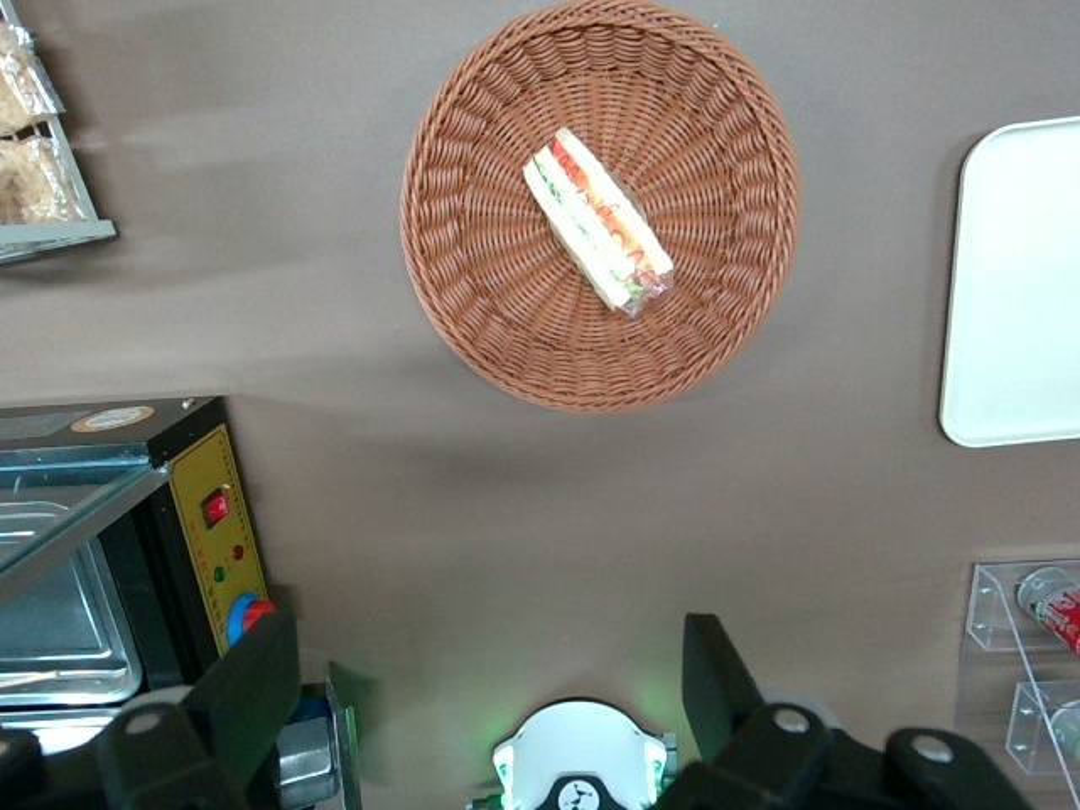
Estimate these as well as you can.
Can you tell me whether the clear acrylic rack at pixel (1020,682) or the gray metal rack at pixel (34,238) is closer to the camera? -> gray metal rack
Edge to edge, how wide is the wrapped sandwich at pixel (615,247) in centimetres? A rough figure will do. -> 5
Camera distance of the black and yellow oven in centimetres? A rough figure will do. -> 49
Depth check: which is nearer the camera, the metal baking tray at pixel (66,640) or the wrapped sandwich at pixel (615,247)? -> wrapped sandwich
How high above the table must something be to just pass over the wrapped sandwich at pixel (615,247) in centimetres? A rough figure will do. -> 13
